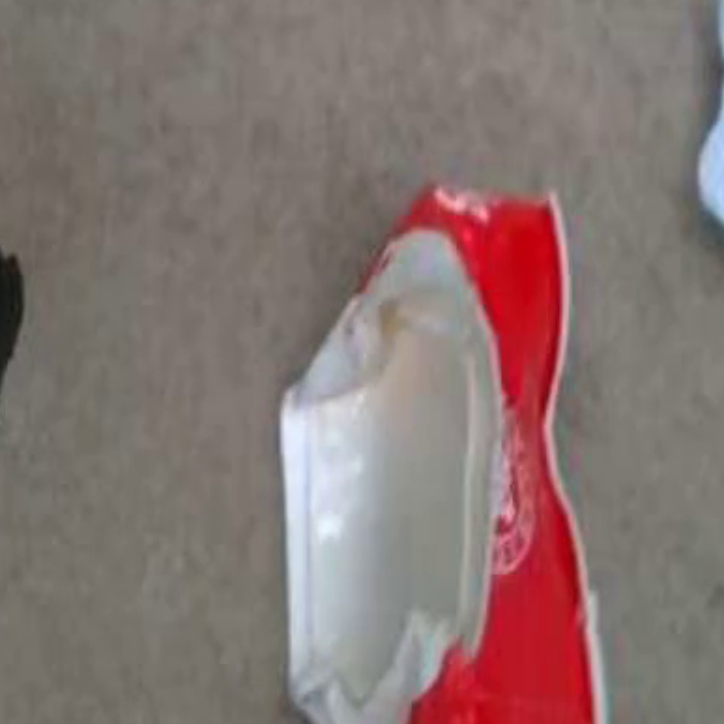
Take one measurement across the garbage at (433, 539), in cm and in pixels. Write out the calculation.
Physical size ≈ 8.4 cm
Edge pixels: (287, 552), (574, 528)
Size in pixels = √((574 − 287)² + (552 − 528)²) = 288 px
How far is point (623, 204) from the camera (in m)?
0.340
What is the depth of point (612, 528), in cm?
30.7
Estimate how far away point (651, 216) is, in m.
0.346
